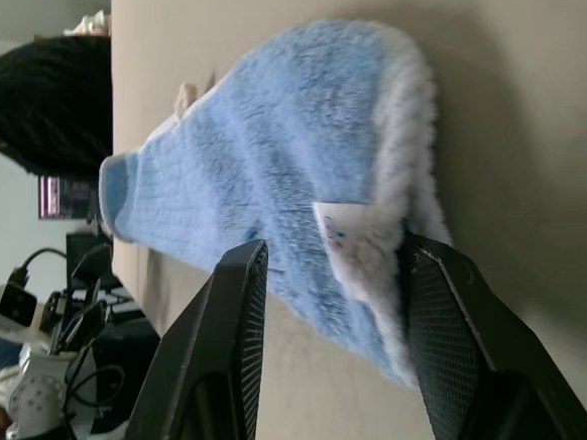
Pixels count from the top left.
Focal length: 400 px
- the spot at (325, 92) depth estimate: 10.1 centimeters
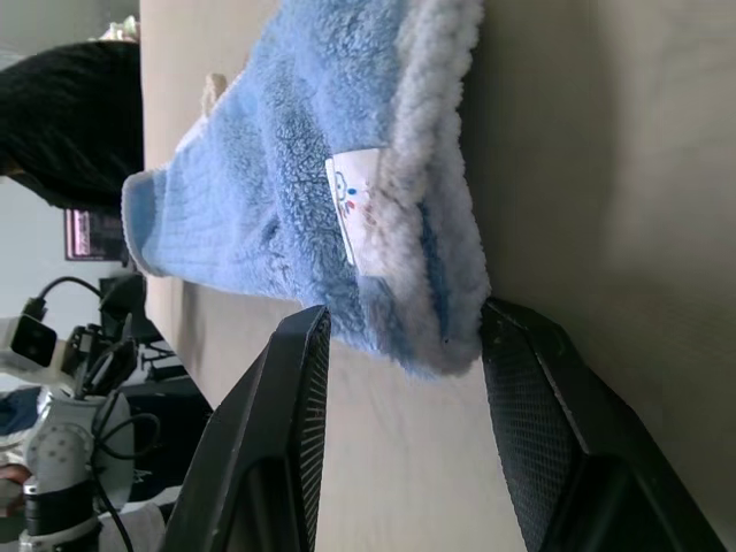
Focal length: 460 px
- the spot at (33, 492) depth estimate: 42.1 centimeters
